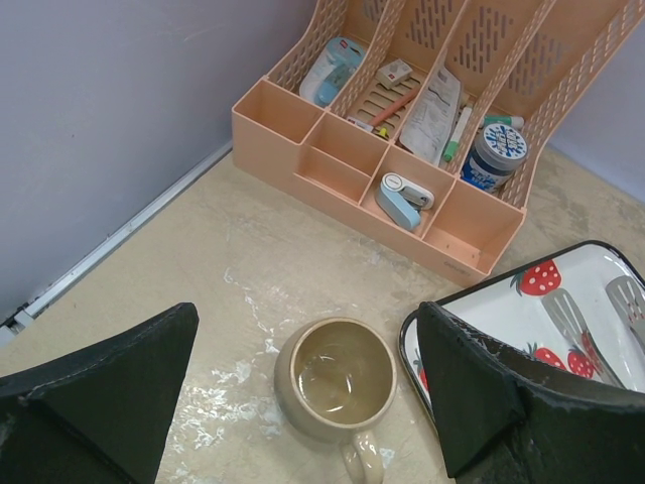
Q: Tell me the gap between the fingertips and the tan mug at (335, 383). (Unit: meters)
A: 0.25
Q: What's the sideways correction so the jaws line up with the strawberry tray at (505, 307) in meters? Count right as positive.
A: 0.22
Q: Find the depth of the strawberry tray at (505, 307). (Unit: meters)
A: 0.46
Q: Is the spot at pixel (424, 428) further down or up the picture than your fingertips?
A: down
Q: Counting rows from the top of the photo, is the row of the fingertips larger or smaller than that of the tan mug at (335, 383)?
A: smaller
